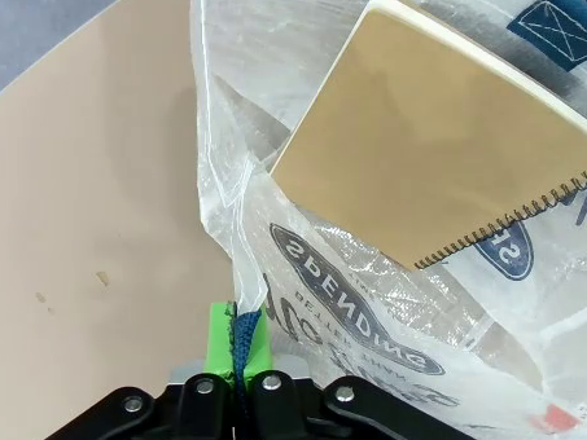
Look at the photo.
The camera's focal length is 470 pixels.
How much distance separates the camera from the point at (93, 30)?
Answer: ~35.7cm.
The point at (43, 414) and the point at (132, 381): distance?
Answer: ~9.3cm.
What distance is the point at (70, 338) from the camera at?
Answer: ~34.6cm.
